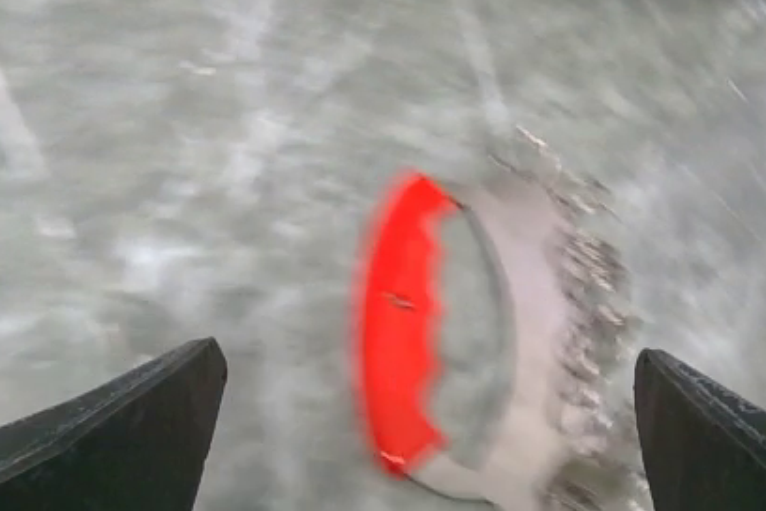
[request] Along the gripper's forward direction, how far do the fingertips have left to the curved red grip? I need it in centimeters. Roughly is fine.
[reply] 7
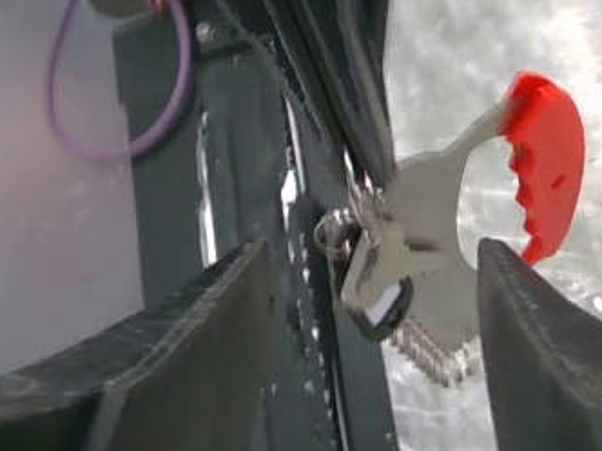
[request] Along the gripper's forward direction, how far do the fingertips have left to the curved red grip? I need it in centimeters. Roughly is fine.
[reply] 6
